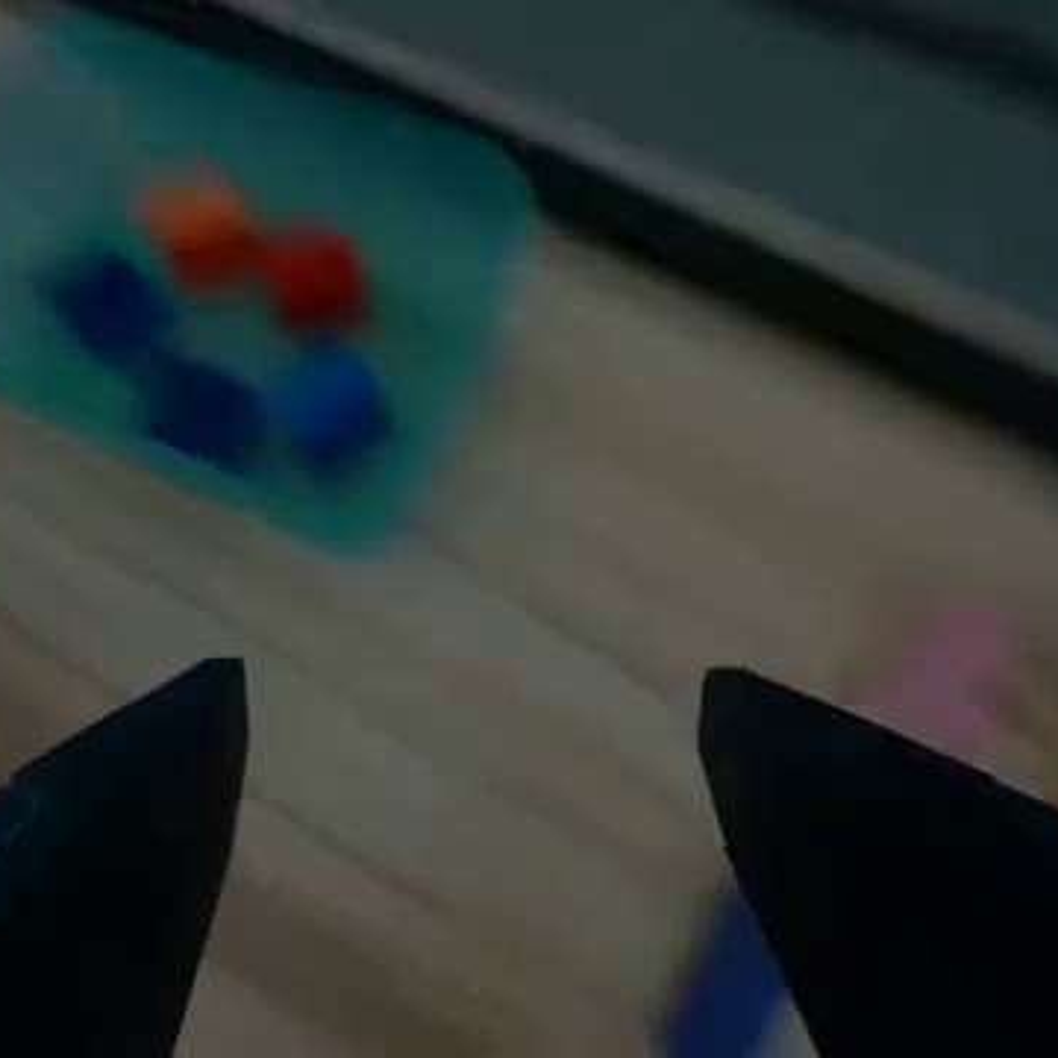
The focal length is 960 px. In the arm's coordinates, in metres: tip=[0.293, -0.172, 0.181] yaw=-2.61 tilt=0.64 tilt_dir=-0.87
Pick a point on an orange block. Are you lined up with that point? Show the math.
Orange block: at (192, 210)
Where the gripper would land if lowered straight down: (508, 762)
Offset right in the image ≈ -0.102 m
Offset up in the image ≈ 0.183 m
Image right, in the arm's axes = (cos(yaw), sin(yaw)) = (cos(-2.61), sin(-2.61)) = (-0.862, -0.507)
Image up, in the arm's axes = (-sin(yaw), cos(yaw)) = (0.507, -0.862)
Move = offset right × image right + offset up × image up = -0.102 × (-0.862, -0.507) + 0.183 × (0.507, -0.862) = (0.181, -0.106) m
New position = tip + move = (0.293, -0.172) + (0.181, -0.106) = (0.474, -0.278) m
Distance to move = √(0.181² + (-0.106)²) = 0.210 m
Lined up (within 0.02 m)? 0.210 ≥ 0.02, so no
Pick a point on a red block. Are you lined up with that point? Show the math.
Red block: at (315, 274)
Where the gripper would land if lowered straight down: (508, 762)
Offset right in the image ≈ -0.060 m
Offset up in the image ≈ 0.157 m
Image right, in the arm's axes = (cos(yaw), sin(yaw)) = (cos(-2.61), sin(-2.61)) = (-0.862, -0.507)
Image up, in the arm's axes = (-sin(yaw), cos(yaw)) = (0.507, -0.862)
Move = offset right × image right + offset up × image up = -0.060 × (-0.862, -0.507) + 0.157 × (0.507, -0.862) = (0.131, -0.105) m
New position = tip + move = (0.293, -0.172) + (0.131, -0.105) = (0.424, -0.277) m
Distance to move = √(0.131² + (-0.105)²) = 0.168 m
Lined up (within 0.02 m)? 0.168 ≥ 0.02, so no
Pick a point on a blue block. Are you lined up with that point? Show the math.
Blue block: at (330, 401)
Where the gripper would land if lowered straight down: (508, 762)
Offset right in the image ≈ -0.053 m
Offset up in the image ≈ 0.110 m
Image right, in the arm's axes = (cos(yaw), sin(yaw)) = (cos(-2.61), sin(-2.61)) = (-0.862, -0.507)
Image up, in the arm's axes = (-sin(yaw), cos(yaw)) = (0.507, -0.862)
Move = offset right × image right + offset up × image up = -0.053 × (-0.862, -0.507) + 0.110 × (0.507, -0.862) = (0.101, -0.068) m
New position = tip + move = (0.293, -0.172) + (0.101, -0.068) = (0.394, -0.240) m
Distance to move = √(0.101² + (-0.068)²) = 0.122 m
Lined up (within 0.02 m)? 0.122 ≥ 0.02, so no
